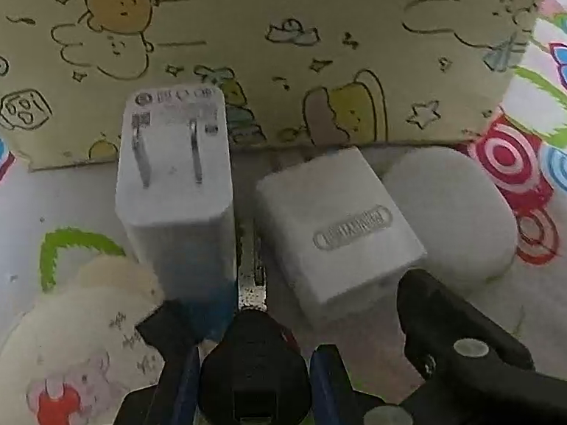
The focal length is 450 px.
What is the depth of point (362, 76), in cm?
14.0
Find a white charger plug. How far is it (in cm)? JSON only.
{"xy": [344, 245], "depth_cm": 13.0}
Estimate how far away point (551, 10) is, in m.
0.253
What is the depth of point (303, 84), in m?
0.141
